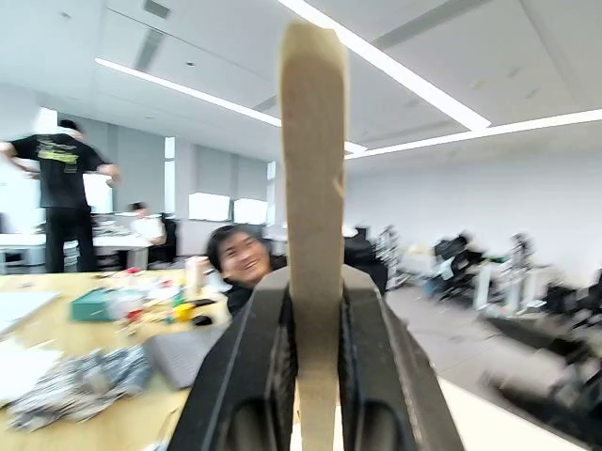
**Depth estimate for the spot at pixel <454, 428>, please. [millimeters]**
Roughly 49mm from the viewpoint.

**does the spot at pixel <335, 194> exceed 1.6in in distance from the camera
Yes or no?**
Yes

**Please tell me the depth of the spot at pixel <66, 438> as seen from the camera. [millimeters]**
The spot at pixel <66, 438> sits about 412mm away.

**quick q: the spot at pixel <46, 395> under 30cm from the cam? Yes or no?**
No

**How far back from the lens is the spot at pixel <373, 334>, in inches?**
Around 2.5in.

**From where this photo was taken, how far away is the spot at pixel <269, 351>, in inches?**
That's 2.4in.

